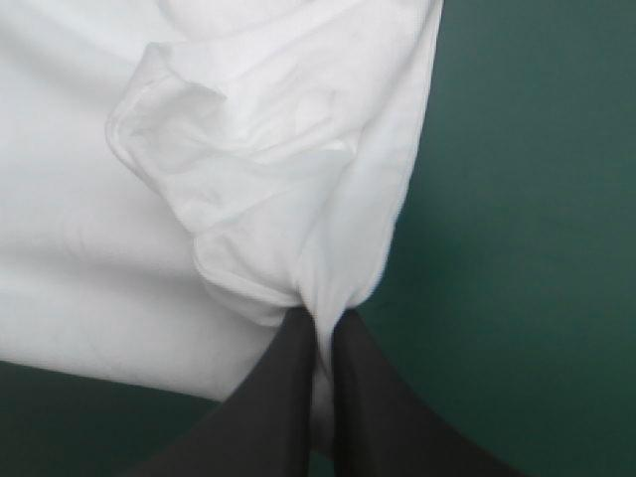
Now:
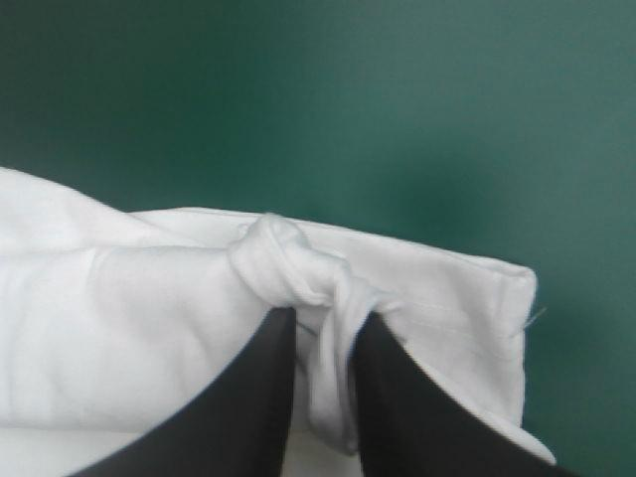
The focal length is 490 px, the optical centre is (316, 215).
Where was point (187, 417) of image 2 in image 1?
on the gripper
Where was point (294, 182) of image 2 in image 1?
out of view
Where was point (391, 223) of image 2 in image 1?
out of view
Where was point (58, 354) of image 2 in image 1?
out of view
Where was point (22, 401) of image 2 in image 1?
out of view
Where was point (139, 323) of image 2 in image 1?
out of view
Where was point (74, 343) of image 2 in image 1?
out of view
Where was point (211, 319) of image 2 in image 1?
out of view
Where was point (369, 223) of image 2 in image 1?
out of view
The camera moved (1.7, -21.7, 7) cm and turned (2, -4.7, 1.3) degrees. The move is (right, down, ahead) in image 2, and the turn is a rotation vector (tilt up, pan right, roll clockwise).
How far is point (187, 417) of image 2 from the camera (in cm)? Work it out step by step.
Same point in image 1: it moves with the camera, so can't triangulate
Estimated depth ≈ 7.3 cm
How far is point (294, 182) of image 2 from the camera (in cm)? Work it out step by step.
Same point in image 1: out of view, so can't triangulate
Estimated depth ≈ 15.4 cm
